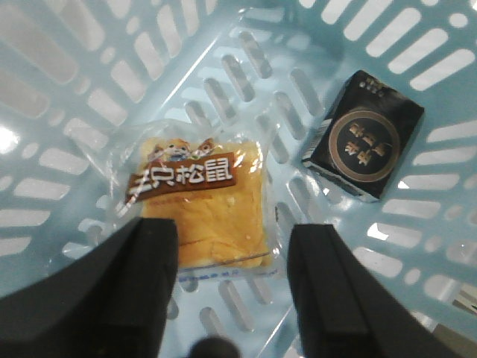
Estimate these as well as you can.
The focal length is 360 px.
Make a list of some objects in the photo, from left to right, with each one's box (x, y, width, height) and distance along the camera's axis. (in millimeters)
1. light blue plastic basket: [0, 0, 477, 357], 157 mm
2. small black box: [302, 71, 122, 130], 244 mm

